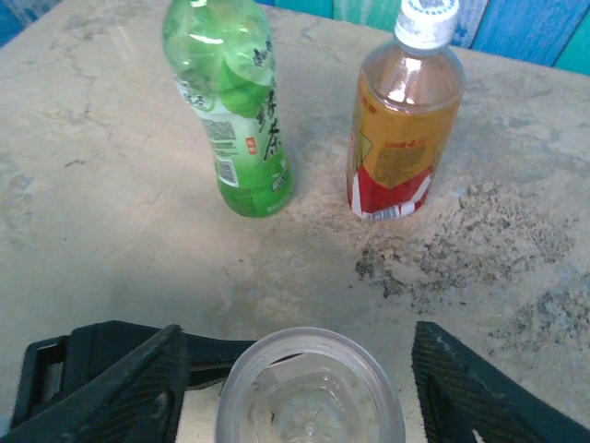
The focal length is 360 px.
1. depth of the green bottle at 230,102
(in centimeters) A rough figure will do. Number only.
22
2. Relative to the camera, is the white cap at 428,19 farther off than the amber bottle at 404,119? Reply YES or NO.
NO
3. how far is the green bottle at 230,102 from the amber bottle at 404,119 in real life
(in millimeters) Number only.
105
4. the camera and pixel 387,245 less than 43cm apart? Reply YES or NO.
YES
